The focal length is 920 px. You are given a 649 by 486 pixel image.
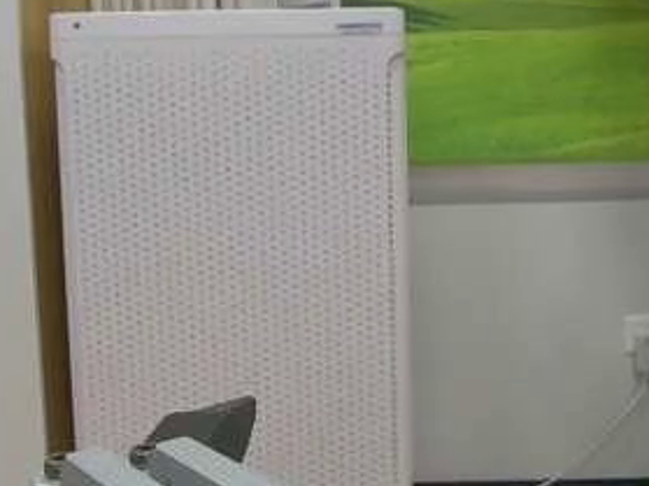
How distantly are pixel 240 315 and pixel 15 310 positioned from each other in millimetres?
378

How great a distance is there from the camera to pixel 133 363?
5.065 ft

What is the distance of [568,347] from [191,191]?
0.956 m

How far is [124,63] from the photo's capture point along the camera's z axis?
1.471 metres

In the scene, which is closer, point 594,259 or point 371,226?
point 371,226

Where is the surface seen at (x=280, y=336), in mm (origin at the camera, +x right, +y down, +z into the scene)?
(-68, 150, 1512)

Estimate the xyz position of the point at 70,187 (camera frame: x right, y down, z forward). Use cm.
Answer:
(-40.0, -9.0, 151.2)

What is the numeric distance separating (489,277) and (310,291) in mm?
626

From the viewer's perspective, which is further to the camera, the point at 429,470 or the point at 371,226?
the point at 429,470

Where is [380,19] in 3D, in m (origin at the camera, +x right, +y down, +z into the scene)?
(0.088, -0.347, 1.417)

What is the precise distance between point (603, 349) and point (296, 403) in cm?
80.6

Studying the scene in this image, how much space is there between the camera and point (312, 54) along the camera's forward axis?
1.441 m

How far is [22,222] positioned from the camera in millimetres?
1553

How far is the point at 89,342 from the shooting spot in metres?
1.547

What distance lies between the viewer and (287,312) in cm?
150.6

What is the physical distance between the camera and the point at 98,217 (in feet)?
4.966

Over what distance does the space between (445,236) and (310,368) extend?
23.40 inches

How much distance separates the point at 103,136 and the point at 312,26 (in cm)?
37.5

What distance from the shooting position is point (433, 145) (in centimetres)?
196.2

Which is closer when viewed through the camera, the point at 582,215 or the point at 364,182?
the point at 364,182

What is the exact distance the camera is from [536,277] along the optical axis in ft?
6.503
